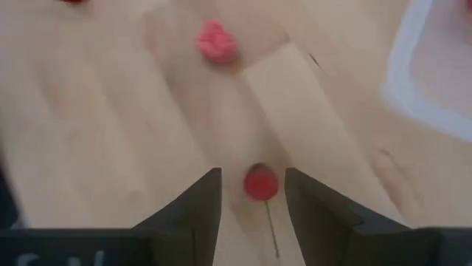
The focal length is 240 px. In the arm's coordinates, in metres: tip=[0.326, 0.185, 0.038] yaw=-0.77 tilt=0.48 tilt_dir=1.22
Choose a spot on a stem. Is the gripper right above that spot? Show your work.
Stem: at (271, 224)
Where the gripper would land: (266, 168)
Gap right in the picture ≈ 0.003 m
Gap up in the picture ≈ -0.038 m
Picture right, in the arm's axes = (cos(yaw), sin(yaw)) = (cos(-0.77), sin(-0.77)) = (0.718, -0.696)
Picture up, in the arm's axes = (-sin(yaw), cos(yaw)) = (0.696, 0.718)
Move = gap right × picture right + gap up × picture up = 0.003 × (0.718, -0.696) + (-0.038) × (0.696, 0.718) = (-0.024, -0.029) m
Goal = tip + move = (0.326, 0.185) + (-0.024, -0.029) = (0.302, 0.156) m
Length of the move = √((-0.024)² + (-0.029)²) = 0.038 m
Lined up (within 0.02 m)? 0.038 ≥ 0.02, so no
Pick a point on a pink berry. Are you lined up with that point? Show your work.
Pink berry: at (215, 41)
Where the gripper would land: (266, 168)
Gap right in the picture ≈ -0.029 m
Gap up in the picture ≈ 0.080 m
Picture right, in the arm's axes = (cos(yaw), sin(yaw)) = (cos(-0.77), sin(-0.77)) = (0.718, -0.696)
Picture up, in the arm's axes = (-sin(yaw), cos(yaw)) = (0.696, 0.718)
Move = gap right × picture right + gap up × picture up = -0.029 × (0.718, -0.696) + 0.080 × (0.696, 0.718) = (0.035, 0.078) m
Goal = tip + move = (0.326, 0.185) + (0.035, 0.078) = (0.361, 0.263) m
Length of the move = √(0.035² + 0.078²) = 0.085 m
Lined up (within 0.02 m)? 0.085 ≥ 0.02, so no
